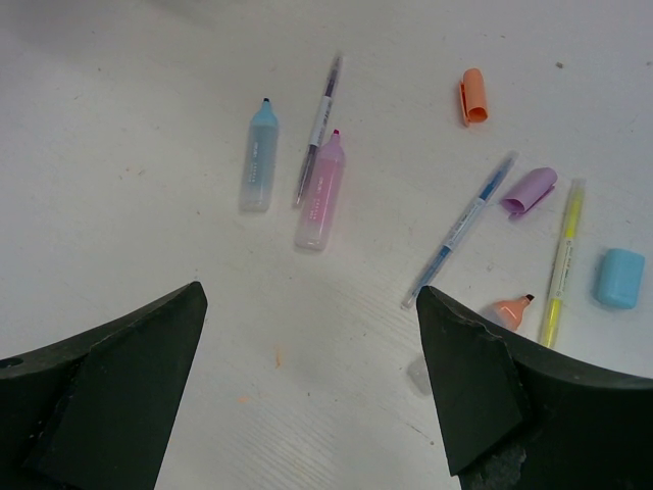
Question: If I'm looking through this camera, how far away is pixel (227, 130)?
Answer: Depth: 35.1 centimeters.

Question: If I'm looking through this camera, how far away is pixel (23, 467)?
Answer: Depth: 6.6 centimeters.

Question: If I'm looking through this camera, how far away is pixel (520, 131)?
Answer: Depth: 33.1 centimeters.

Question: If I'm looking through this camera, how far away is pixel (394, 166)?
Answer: Depth: 33.0 centimeters.

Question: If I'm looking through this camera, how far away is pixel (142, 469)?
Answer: Depth: 10.2 centimeters.

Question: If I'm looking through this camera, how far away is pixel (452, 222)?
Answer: Depth: 31.3 centimeters.

